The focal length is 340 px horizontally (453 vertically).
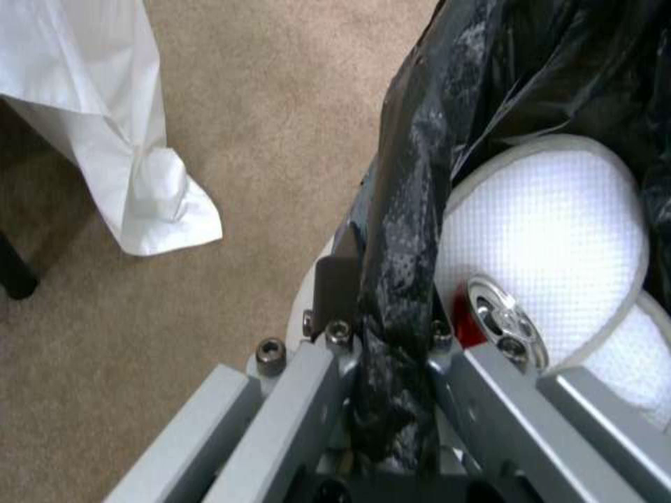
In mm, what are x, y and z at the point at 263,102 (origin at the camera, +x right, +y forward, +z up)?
(-119, 586, 189)

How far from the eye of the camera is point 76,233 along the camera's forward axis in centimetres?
41.1

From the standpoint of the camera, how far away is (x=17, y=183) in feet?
1.339

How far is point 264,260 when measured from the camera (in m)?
0.482

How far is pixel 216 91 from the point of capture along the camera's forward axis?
0.560m

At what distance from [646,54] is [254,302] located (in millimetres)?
407

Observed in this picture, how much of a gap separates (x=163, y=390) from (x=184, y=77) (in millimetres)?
367

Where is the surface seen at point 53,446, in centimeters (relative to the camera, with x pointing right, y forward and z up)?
(-27.4, 33.4, -14.5)

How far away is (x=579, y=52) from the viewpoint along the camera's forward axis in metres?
0.154

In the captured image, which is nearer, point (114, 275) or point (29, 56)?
point (29, 56)

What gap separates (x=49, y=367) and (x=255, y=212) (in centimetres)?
27.0

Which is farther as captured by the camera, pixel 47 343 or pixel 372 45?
pixel 372 45

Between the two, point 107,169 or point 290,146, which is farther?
point 290,146

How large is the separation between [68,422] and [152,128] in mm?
263

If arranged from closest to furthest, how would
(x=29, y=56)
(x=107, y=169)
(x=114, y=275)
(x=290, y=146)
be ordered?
1. (x=29, y=56)
2. (x=107, y=169)
3. (x=114, y=275)
4. (x=290, y=146)

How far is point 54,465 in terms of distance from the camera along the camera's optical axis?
1.083 feet

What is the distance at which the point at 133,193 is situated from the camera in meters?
0.407

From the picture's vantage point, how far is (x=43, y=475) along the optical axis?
325mm

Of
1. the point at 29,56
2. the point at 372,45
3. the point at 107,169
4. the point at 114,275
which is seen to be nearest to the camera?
the point at 29,56

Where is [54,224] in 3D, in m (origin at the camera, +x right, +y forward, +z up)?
(-0.331, 0.406, 0.022)

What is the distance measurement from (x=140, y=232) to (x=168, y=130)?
14.0cm

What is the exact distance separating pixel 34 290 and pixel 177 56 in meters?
0.335

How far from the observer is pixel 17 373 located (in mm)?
344
